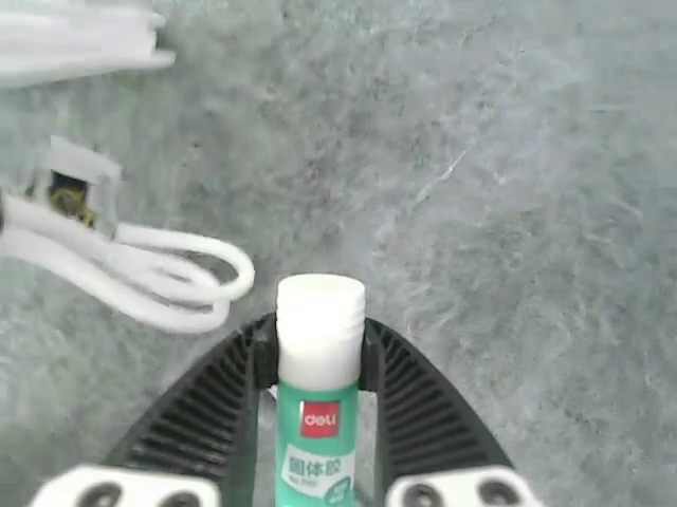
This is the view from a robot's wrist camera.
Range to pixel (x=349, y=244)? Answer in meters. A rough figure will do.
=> 0.24
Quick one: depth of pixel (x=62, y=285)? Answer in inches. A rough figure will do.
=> 9
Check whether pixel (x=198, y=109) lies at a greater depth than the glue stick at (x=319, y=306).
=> yes
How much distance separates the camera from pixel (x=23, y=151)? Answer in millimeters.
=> 241
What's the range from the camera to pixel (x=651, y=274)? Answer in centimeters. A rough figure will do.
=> 24
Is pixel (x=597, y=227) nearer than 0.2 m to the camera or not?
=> no
